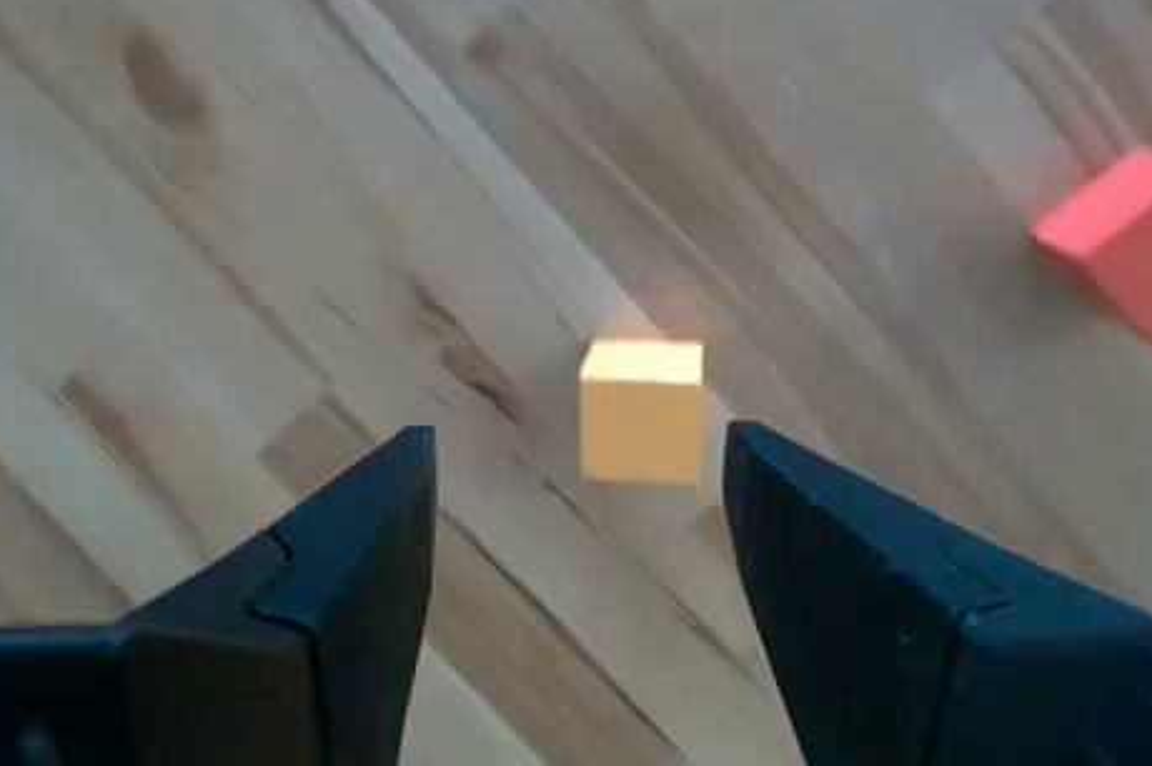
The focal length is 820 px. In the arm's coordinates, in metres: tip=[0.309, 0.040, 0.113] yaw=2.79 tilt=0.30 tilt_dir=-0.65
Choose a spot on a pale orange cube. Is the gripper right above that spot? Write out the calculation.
Pale orange cube: at (637, 374)
Spot straight below the gripper: (678, 269)
Gap right in the picture ≈ -0.007 m
Gap up in the picture ≈ -0.022 m
Picture right, in the arm's axes = (cos(yaw), sin(yaw)) = (cos(2.79), sin(2.79)) = (-0.939, 0.344)
Picture up, in the arm's axes = (-sin(yaw), cos(yaw)) = (-0.344, -0.939)
Move = gap right · picture right + gap up · picture up = -0.007 · (-0.939, 0.344) + (-0.022) · (-0.344, -0.939) = (0.014, 0.018) m
Goal = tip + move = (0.309, 0.040) + (0.014, 0.018) = (0.323, 0.058) m
Length of the move = √(0.014² + 0.018²) = 0.023 m
Lined up (within 0.02 m)? 0.023 ≥ 0.02, so no
